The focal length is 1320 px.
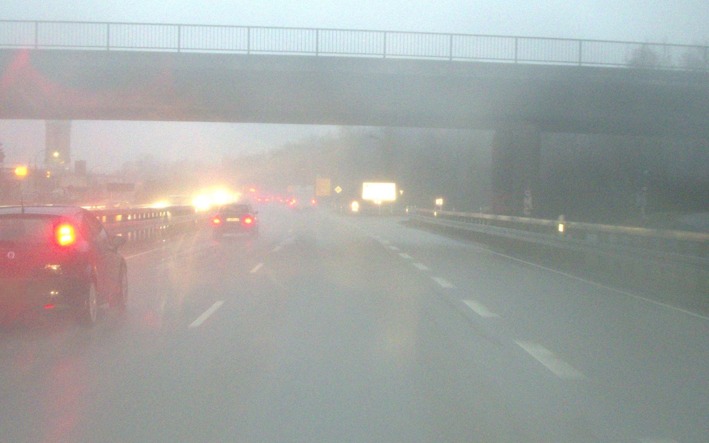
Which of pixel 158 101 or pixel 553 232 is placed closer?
pixel 553 232

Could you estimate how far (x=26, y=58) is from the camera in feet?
149

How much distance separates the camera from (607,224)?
3488cm

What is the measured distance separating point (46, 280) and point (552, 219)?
23.1 m

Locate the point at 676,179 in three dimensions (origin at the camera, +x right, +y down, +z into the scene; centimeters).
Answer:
(1800, -233, 7388)

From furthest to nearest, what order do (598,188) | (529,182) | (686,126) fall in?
1. (686,126)
2. (529,182)
3. (598,188)

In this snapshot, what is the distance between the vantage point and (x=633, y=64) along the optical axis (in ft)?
161

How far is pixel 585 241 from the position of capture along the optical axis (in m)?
35.2

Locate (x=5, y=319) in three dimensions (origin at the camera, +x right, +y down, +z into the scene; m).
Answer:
(-3.58, 1.00, 13.58)

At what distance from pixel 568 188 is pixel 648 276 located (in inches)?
342

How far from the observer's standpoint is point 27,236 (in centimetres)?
1376

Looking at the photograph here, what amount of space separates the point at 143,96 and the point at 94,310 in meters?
35.3

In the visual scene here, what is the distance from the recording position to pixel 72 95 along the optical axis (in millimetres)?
48202

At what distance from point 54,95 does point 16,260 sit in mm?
35631

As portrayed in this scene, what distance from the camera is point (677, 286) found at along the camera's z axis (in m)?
24.5

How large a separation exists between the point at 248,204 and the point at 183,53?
22.7ft

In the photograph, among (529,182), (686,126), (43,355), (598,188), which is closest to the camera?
(43,355)

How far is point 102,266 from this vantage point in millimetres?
13746

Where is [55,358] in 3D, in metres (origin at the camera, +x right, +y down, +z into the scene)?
(-3.06, 1.39, 13.51)

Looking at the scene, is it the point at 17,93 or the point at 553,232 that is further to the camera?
the point at 17,93

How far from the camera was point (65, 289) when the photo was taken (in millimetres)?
13703

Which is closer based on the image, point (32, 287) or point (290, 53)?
point (32, 287)

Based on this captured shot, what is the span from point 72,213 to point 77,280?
0.71m
